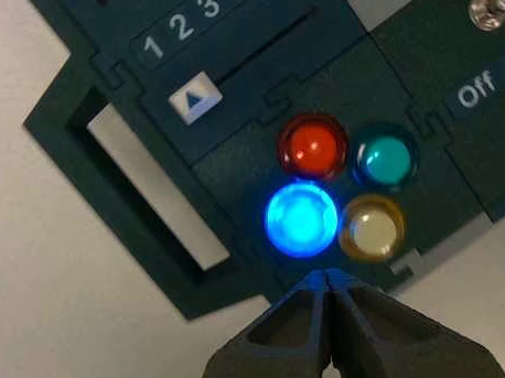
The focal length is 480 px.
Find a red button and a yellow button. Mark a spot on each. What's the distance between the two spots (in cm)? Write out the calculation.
Red button: pixel (313, 149), depth ≈ 20.7 cm
Yellow button: pixel (372, 227), depth ≈ 21.7 cm
Offset in the image plane ≈ 4.4 cm
Depth offset = 21.7 − 20.7 = 1.0 cm
Distance = √(offset in the image plane² + depth offset²) = √(4.4² + 1.0²) = 4.5 cm
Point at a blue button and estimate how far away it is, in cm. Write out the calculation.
Position in the image: (301, 219)
Opposite edges: (280, 188), (322, 252)
Size in pixels = √((322 − 280)² + (252 − 188)²) = 77 px
Real size ≈ 3.5 cm
Distance from the camera = focal length × real size / size in pixels = 480 × 3.5 / 77 = 21.8 cm
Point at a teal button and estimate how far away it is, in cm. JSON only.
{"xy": [386, 159], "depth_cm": 21.1}
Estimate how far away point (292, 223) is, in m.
0.21
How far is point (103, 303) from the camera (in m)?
0.31
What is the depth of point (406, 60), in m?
0.21
